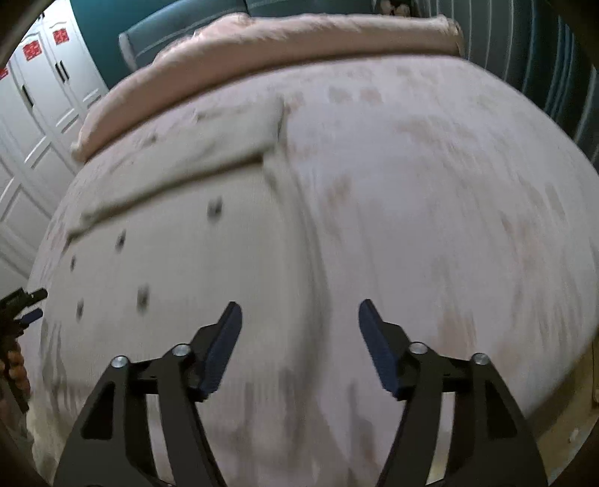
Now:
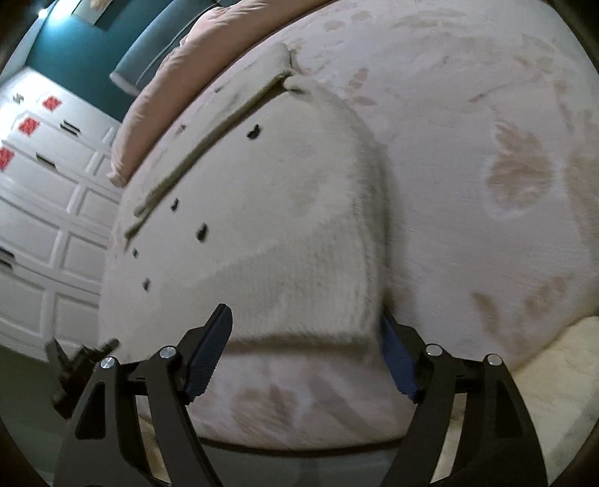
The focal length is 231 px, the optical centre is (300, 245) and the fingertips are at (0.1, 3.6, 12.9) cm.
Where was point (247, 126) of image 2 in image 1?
[210, 191]
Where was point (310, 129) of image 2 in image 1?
[270, 244]
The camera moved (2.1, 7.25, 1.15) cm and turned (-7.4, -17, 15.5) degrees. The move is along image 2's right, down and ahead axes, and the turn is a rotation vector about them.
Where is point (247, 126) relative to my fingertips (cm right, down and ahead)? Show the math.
Match in image 1: (210, 191)
Lens distortion: too large to triangulate
Depth ≈ 24.8 cm
Right of the camera ≈ -6.4 cm
Down from the camera ≈ -14.5 cm
From the fingertips = (right, down, depth) - fingertips = (-6.4, -14.5, 24.8) - (0.1, 3.6, 12.9) = (-6.5, -18.1, 11.9) cm
Would the fingertips close on that exact spot? no
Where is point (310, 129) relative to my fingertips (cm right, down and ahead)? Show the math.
Match in image 1: (270, 244)
Lens distortion: too large to triangulate
Depth ≈ 17.2 cm
Right of the camera ≈ 0.8 cm
Down from the camera ≈ -9.5 cm
From the fingertips = (right, down, depth) - fingertips = (0.8, -9.5, 17.2) - (0.1, 3.6, 12.9) = (0.7, -13.1, 4.3) cm
Would the fingertips close on that exact spot? no
